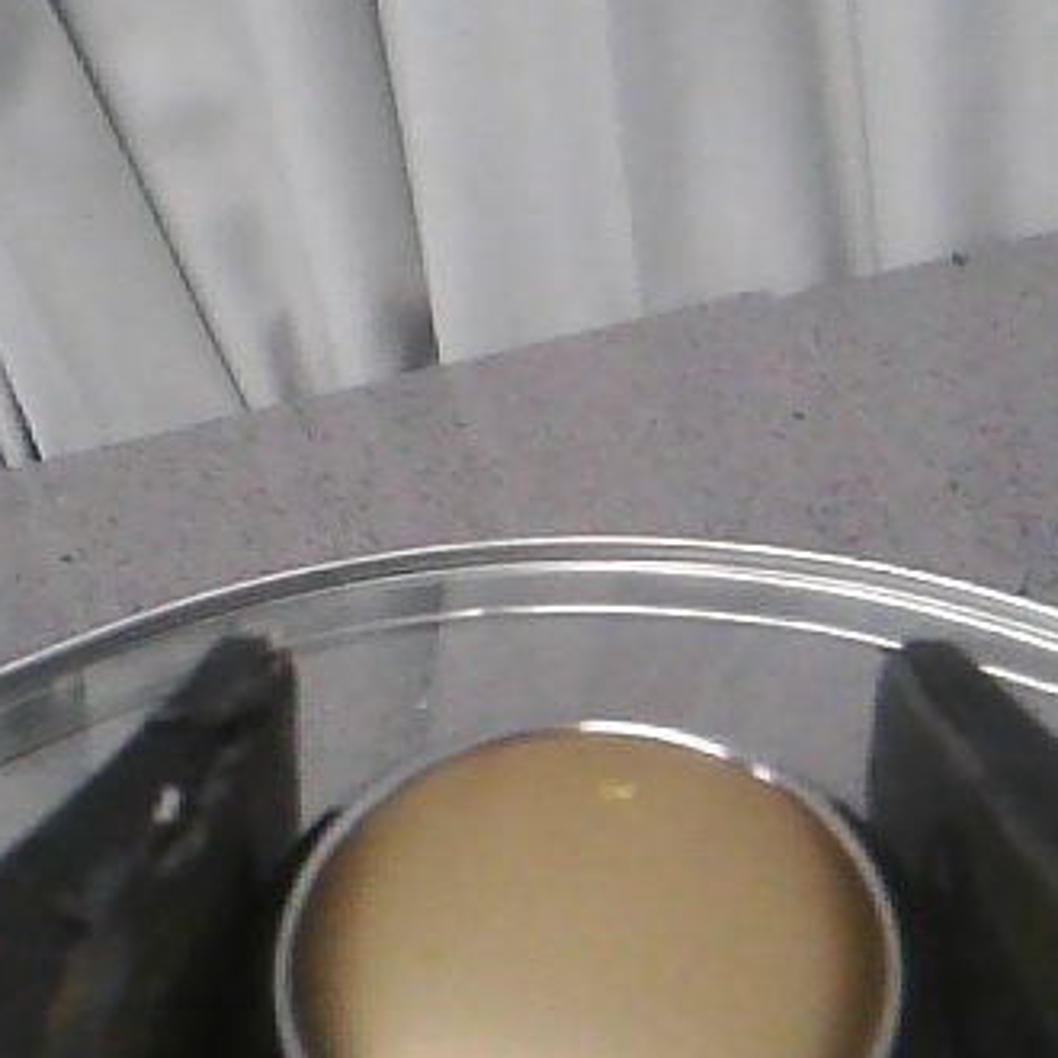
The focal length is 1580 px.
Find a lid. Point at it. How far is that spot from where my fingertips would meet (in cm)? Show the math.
Where the fingertips would meet: pixel (576, 831), depth ≈ 11.6 cm
Lid: pixel (591, 973), depth ≈ 8.6 cm
Ahead = object depth − fingertip depth = 8.6 − 11.6 = -3.0 cm
Right of the fingertips ≈ 0.1 cm
Down from the fingertips ≈ -0.1 cm
Total distance = √(ahead² + right² + down²) = √((-3.0)² + 0.1² + (-0.1)²) = 3.0 cm
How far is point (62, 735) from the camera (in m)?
0.192
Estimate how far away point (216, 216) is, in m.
0.586
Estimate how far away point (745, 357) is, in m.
0.580
